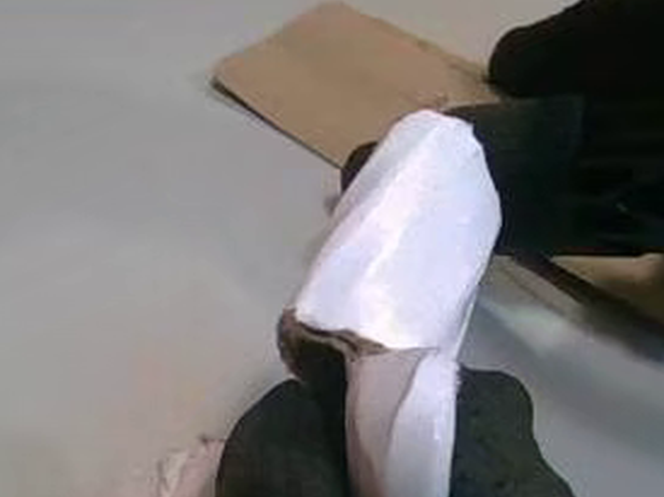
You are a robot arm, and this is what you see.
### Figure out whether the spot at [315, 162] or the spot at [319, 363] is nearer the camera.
the spot at [319, 363]

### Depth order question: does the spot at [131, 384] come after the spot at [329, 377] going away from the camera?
yes

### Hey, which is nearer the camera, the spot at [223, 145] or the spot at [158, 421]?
the spot at [158, 421]

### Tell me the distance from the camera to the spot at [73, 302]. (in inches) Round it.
8in

